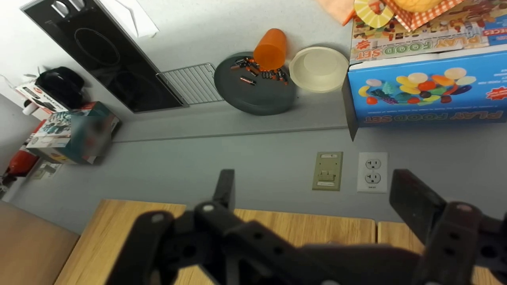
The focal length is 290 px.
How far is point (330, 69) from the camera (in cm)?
78.7
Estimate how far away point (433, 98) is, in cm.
57.1
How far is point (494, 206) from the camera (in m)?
0.57
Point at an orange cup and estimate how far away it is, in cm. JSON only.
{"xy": [271, 49], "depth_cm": 68.5}
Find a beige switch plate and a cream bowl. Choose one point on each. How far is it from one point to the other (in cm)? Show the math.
Beige switch plate: at (326, 171), depth ~ 76.7 cm
Cream bowl: at (319, 69), depth ~ 79.9 cm
Difference in the image plane ~ 27.9 cm
Depth difference = 79.9 - 76.7 = 3.2 cm
Straight-line distance = sqrt(difference in the image plane**2 + depth difference**2) = sqrt(27.9**2 + 3.2**2) = 28.1 cm
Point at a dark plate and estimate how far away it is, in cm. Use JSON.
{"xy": [254, 94], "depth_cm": 93.2}
